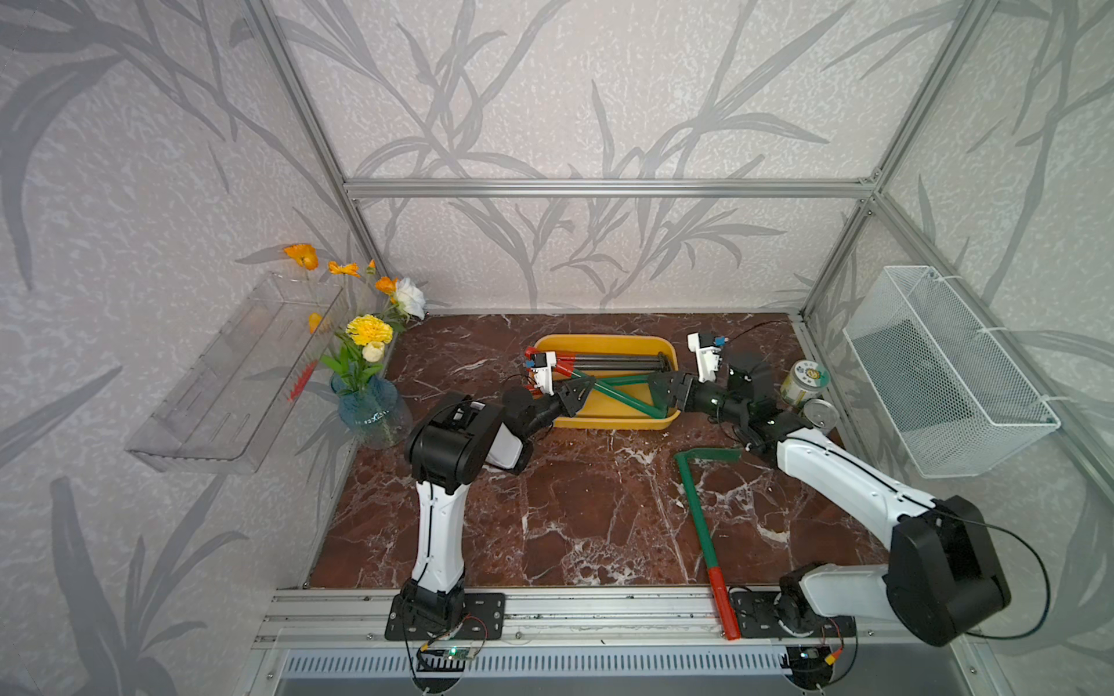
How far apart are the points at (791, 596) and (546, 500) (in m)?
0.465
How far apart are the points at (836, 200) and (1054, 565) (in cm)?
78.0
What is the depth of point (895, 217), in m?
0.900
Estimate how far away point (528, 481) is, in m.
0.917
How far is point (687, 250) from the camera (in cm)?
112.4
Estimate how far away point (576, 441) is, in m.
0.978
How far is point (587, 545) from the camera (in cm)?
83.1
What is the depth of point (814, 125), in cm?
88.7
